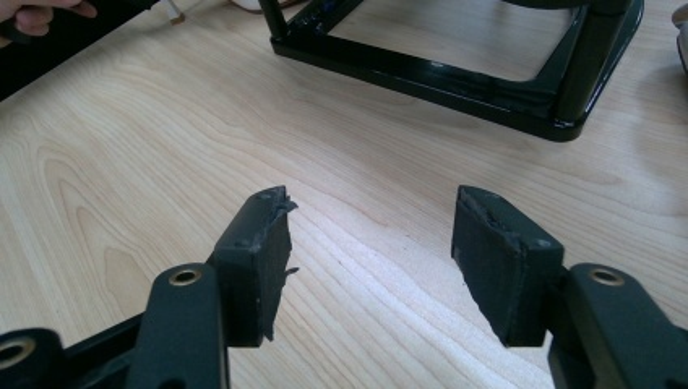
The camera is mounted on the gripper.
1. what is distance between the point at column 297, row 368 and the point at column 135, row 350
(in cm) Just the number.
13.5
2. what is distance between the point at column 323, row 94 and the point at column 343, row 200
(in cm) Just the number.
10.6
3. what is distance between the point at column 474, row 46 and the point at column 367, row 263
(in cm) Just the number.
19.9
